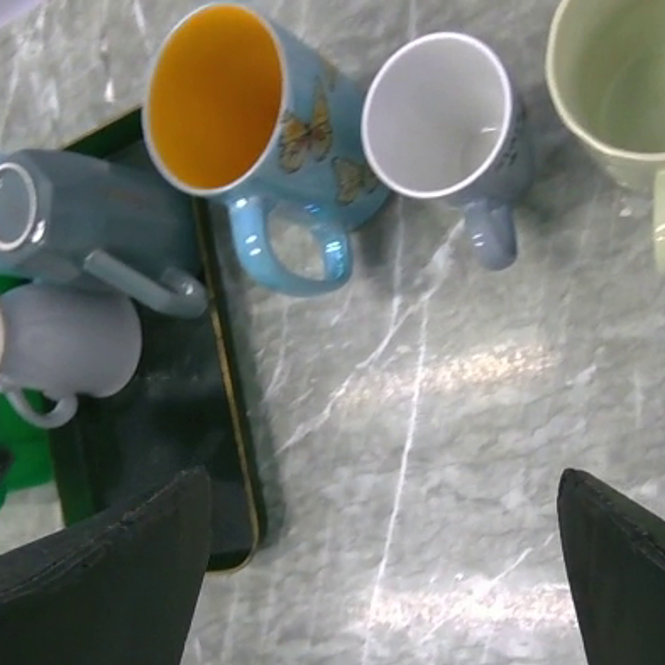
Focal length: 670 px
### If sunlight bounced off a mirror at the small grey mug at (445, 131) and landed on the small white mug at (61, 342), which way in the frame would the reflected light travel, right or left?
left

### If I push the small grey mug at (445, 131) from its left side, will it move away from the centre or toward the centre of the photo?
away from the centre

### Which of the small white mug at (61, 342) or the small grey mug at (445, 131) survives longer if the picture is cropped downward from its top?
the small white mug

